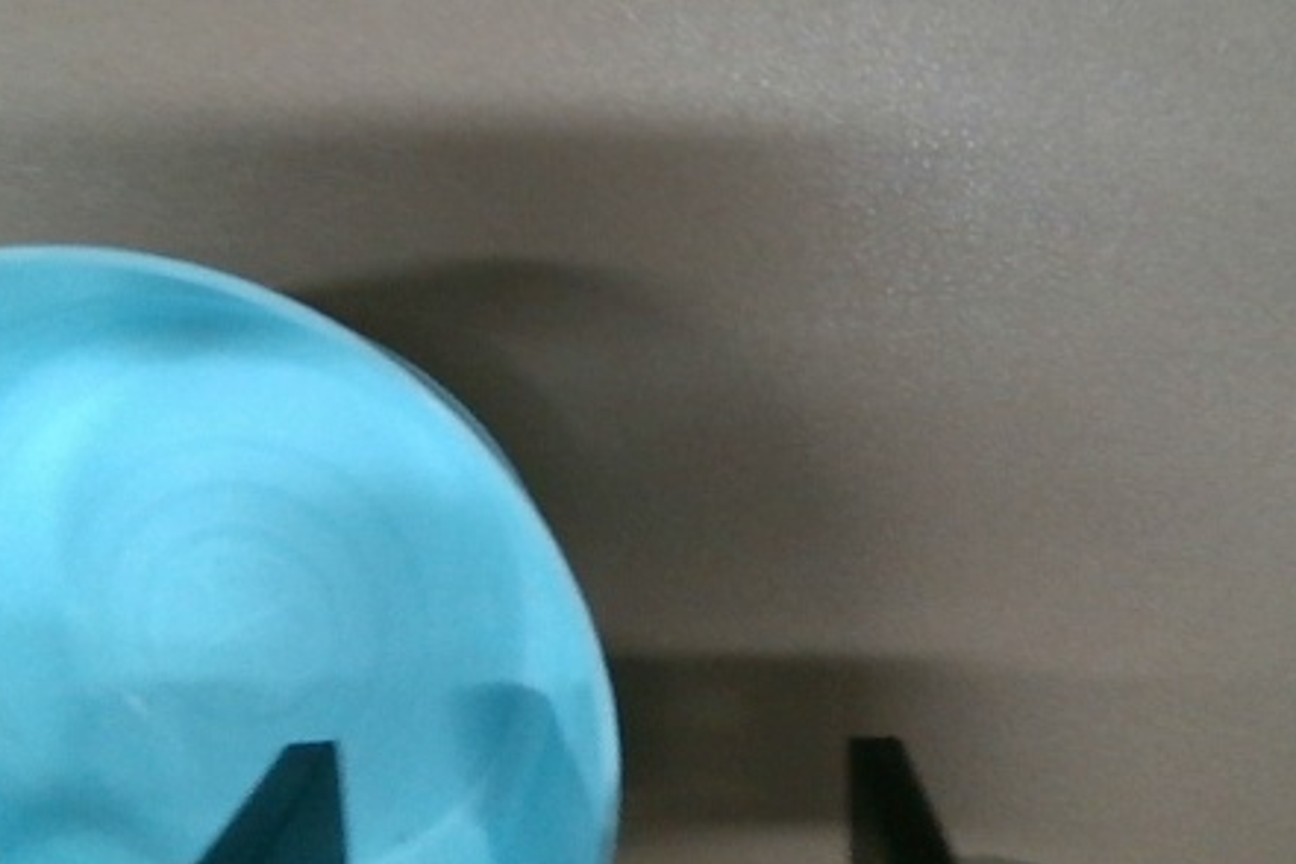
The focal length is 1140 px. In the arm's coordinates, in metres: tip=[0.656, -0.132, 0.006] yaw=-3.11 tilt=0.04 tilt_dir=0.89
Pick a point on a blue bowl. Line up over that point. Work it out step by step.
Blue bowl: at (92, 524)
Spot straight below the gripper: (596, 794)
Offset right in the image ≈ -0.075 m
Offset up in the image ≈ 0.038 m
Image right, in the arm's axes = (cos(yaw), sin(yaw)) = (cos(-3.11), sin(-3.11)) = (-1.000, -0.032)
Image up, in the arm's axes = (-sin(yaw), cos(yaw)) = (0.032, -1.000)
Move = offset right × image right + offset up × image up = -0.075 × (-1.000, -0.032) + 0.038 × (0.032, -1.000) = (0.076, -0.036) m
Goal = tip + move = (0.656, -0.132) + (0.076, -0.036) = (0.732, -0.168) m
Length of the move = √(0.076² + (-0.036)²) = 0.084 m
Lined up already (within 0.02 m)? 0.084 ≥ 0.02, so no
